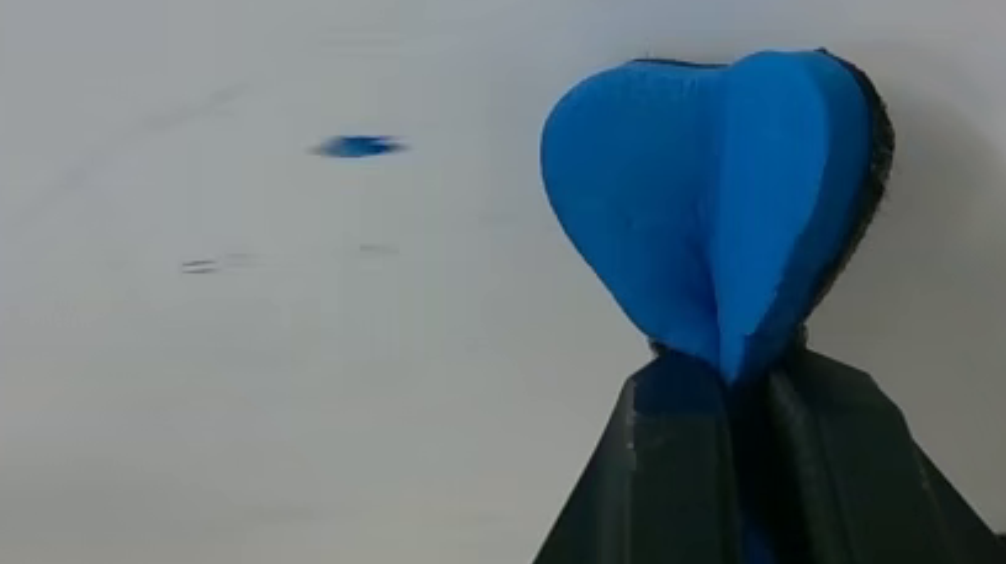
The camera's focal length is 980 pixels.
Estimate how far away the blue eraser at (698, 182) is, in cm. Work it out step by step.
Real size ≈ 2.9 cm
Edge pixels: (623, 309), (777, 53)
Size in pixels = √((777 - 623)² + (309 - 53)²) = 299 px
Depth = focal length · real size / size in pixels = 980 · 2.9 / 299 = 9.5 cm
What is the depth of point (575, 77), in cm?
10.5
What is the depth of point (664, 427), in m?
0.076
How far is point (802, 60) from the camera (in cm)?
9.0
